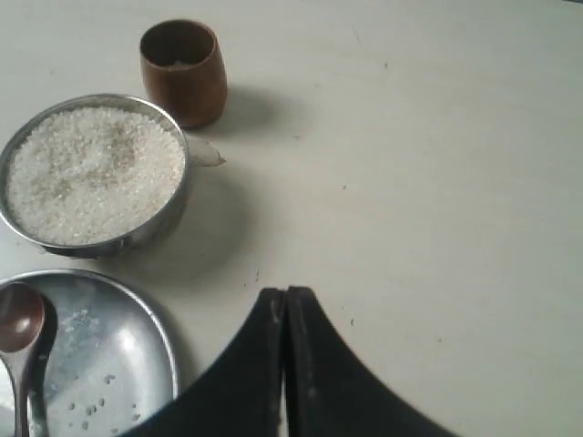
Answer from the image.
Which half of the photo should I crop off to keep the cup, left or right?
right
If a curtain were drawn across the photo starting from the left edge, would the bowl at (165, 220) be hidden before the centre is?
yes
